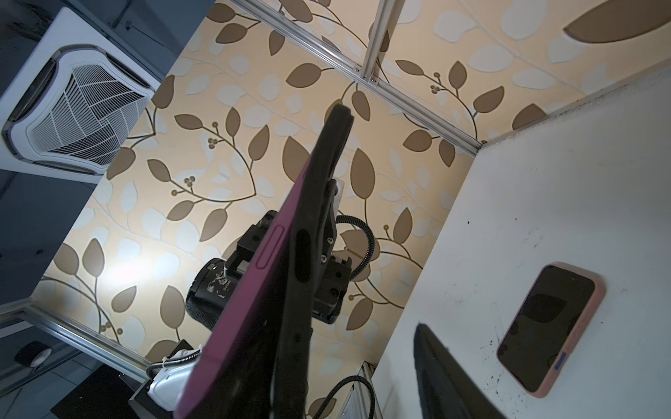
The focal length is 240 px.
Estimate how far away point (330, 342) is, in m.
0.723
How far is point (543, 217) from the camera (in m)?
0.392
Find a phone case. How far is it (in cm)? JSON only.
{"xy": [599, 288], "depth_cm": 26.9}
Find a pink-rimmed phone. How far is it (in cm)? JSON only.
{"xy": [567, 293], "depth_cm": 29.5}
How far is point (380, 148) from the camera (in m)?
0.772
